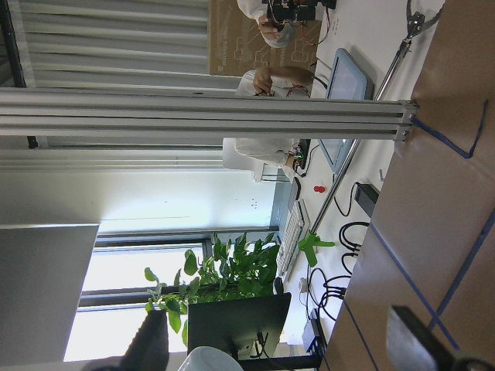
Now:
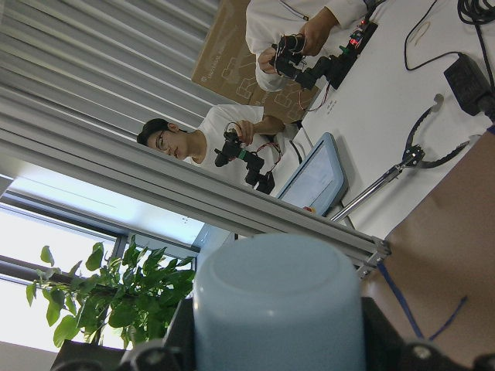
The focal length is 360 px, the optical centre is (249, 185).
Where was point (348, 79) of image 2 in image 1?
out of view
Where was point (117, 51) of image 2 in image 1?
[138, 78]
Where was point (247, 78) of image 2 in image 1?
[258, 50]
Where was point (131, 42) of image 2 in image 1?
[146, 65]
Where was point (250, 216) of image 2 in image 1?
[285, 118]
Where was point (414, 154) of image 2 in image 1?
[416, 22]
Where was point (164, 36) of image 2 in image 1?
[171, 47]
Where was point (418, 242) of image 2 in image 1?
[437, 83]
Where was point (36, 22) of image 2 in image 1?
[64, 83]
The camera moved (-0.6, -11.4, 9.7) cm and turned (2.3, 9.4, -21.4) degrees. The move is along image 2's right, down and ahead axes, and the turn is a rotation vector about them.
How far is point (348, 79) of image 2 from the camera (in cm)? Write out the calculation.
Match in image 1: out of view, so can't triangulate
Depth: about 100.9 cm
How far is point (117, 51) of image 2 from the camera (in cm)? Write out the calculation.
Match in image 1: (138, 78)
Lens distortion: small
With the camera's turn undone = (138, 78) rotated by (-2.3, -9.4, 21.4) degrees = (120, 42)
Parallax in y = 42 - 51 = -9 px, too small to triangulate
Depth: about 307.1 cm
